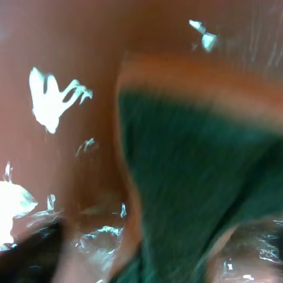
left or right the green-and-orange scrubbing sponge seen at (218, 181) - Right
